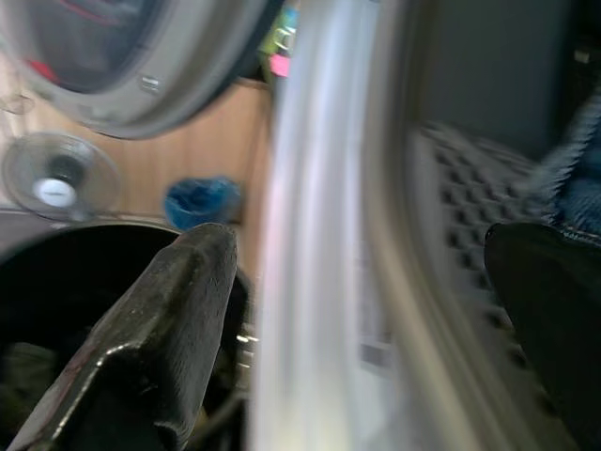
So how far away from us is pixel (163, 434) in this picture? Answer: Approximately 7cm.
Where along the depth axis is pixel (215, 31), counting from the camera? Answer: Approximately 19cm.
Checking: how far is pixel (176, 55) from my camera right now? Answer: Approximately 21cm.
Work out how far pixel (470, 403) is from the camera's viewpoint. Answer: Approximately 12cm.
